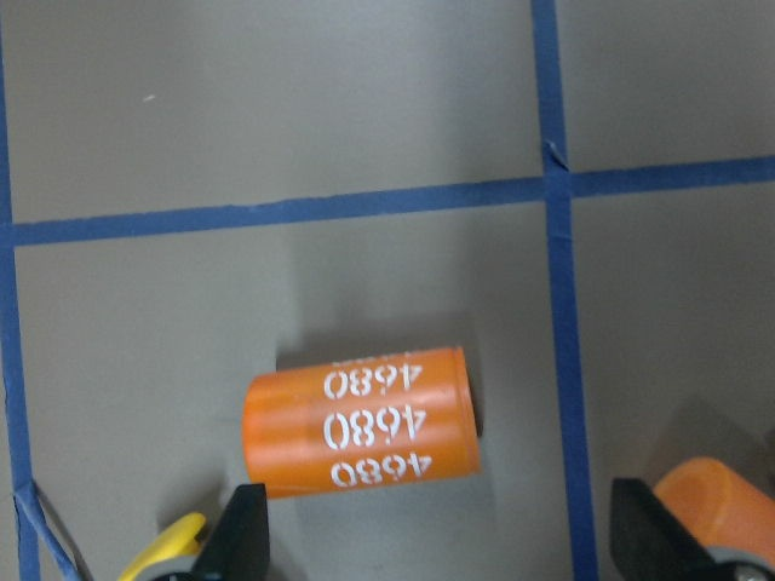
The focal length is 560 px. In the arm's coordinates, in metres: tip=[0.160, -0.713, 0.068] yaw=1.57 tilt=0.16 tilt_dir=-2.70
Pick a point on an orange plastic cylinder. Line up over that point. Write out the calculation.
Orange plastic cylinder: pixel (385, 420)
Spot straight below the gripper: (434, 467)
Offset right in the image ≈ -0.016 m
Offset up in the image ≈ 0.016 m
Image right, in the arm's axes = (cos(yaw), sin(yaw)) = (cos(1.57), sin(1.57)) = (0.001, 1.000)
Image up, in the arm's axes = (-sin(yaw), cos(yaw)) = (-1.000, 0.001)
Move = offset right * image right + offset up * image up = -0.016 * (0.001, 1.000) + 0.016 * (-1.000, 0.001) = (-0.016, -0.016) m
Goal = tip + move = (0.160, -0.713) + (-0.016, -0.016) = (0.144, -0.729) m
Length of the move = sqrt((-0.016)^2 + (-0.016)^2) = 0.023 m
Lined up to begin with (within 0.02 m)? 0.023 >= 0.02, so no
